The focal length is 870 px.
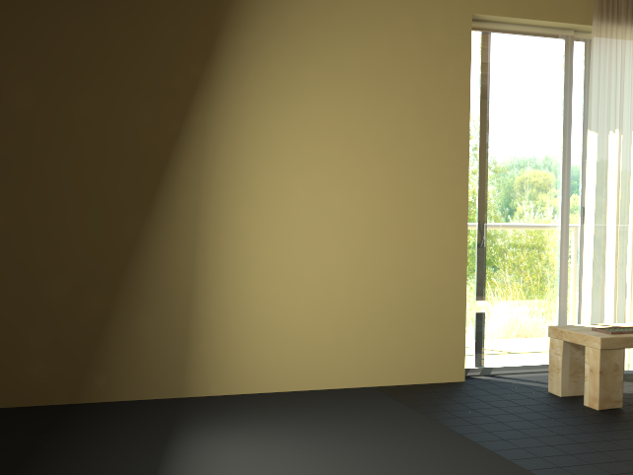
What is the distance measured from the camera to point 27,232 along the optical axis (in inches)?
185

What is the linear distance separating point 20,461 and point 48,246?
1.38 meters

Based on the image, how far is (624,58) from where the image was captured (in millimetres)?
5732

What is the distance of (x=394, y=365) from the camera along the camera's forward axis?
535 centimetres

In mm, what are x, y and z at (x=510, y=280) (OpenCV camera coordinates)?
(1290, 285, 5769)

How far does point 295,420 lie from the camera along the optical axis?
4.45 meters

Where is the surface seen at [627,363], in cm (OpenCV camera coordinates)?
(211, 85, 583)

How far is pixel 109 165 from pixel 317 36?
4.64ft

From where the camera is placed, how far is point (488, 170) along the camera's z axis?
5693 millimetres

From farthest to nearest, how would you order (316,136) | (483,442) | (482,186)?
(482,186)
(316,136)
(483,442)

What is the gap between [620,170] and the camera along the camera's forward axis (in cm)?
575

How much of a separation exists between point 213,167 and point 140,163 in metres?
0.40

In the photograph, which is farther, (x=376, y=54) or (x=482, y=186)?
(x=482, y=186)

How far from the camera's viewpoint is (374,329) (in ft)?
17.4

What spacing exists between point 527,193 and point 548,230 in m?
0.30

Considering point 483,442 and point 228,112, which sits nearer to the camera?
point 483,442

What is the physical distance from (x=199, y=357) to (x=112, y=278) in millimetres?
660

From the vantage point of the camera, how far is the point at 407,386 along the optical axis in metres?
5.32

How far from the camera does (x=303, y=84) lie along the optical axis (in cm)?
512

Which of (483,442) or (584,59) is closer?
(483,442)

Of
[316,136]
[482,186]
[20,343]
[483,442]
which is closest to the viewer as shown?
[483,442]

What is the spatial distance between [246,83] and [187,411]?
186cm

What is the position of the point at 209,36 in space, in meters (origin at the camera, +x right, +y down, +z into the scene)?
(-0.60, -1.13, 4.95)
